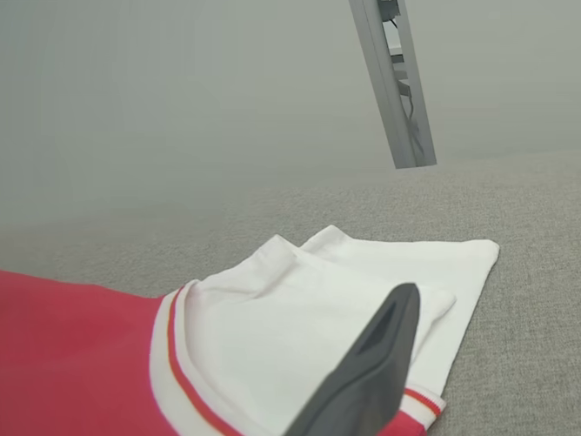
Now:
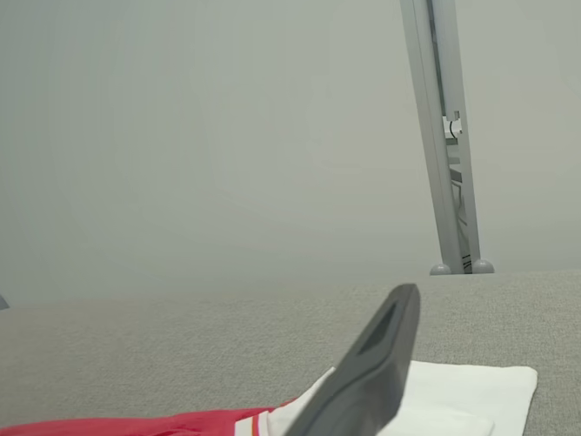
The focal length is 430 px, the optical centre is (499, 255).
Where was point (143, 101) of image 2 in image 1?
[30, 4]
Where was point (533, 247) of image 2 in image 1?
[493, 148]
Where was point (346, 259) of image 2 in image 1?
[291, 175]
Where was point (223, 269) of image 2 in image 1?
[158, 196]
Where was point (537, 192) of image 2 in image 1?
[491, 84]
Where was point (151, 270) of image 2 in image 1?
[80, 203]
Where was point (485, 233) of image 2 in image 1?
[440, 135]
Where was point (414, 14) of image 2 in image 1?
out of view
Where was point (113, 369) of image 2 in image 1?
hidden
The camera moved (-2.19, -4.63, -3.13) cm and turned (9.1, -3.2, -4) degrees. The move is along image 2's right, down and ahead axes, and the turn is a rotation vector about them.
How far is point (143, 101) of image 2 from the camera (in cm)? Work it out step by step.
Match in image 1: (30, 4)
Lens distortion: too large to triangulate
Depth by eye ≈ 65.6 cm
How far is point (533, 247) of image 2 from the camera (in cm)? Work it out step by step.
Match in image 1: (493, 148)
Lens distortion: small
Without the rotation = (493, 148) rotated by (-9.1, 3.2, 4) degrees = (522, 219)
Shift in y = 219 − 247 = -28 px
Pixels from centre = 219 − 255 = -36 px
Depth = (focal length × move down − pixels from centre × move ahead) / shift = (430 × (-4.63) − (-36) × (-3.13)) / (-28) = (-1990.9 − 112.68) / (-28) = -2103.58 / (-28) = 75.1 cm
